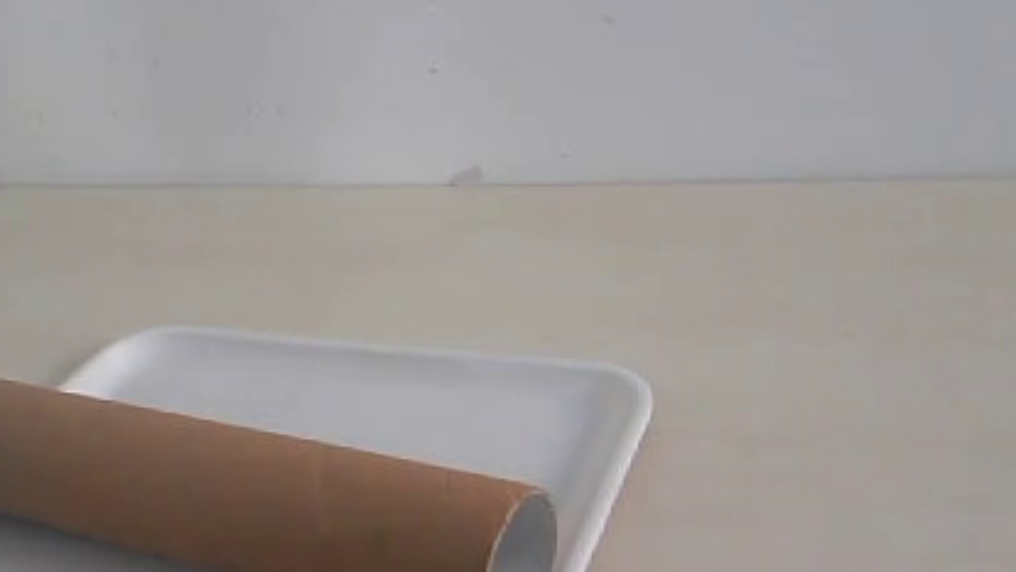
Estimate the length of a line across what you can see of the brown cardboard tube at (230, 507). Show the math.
True size ≈ 4.8 cm
Endpoints: (213, 568), (252, 431)
Apparent size = √((252 - 213)² + (568 - 431)²) = 142 px
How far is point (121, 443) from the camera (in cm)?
42.0
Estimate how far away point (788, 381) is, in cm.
49.8
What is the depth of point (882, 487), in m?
0.43
